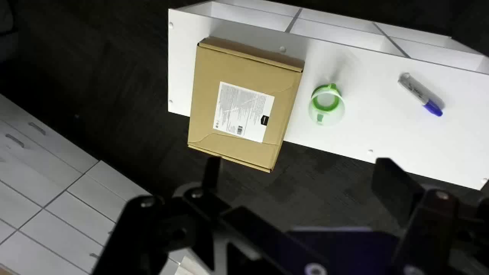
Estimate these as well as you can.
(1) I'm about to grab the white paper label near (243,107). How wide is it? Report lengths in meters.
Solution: 0.138 m
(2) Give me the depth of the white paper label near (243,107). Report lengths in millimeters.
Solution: 710 mm
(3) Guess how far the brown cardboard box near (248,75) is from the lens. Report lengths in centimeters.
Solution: 66.4 cm
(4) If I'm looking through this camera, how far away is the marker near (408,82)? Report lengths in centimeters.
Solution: 66.5 cm
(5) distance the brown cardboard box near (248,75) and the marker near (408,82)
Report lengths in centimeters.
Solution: 37.8 cm
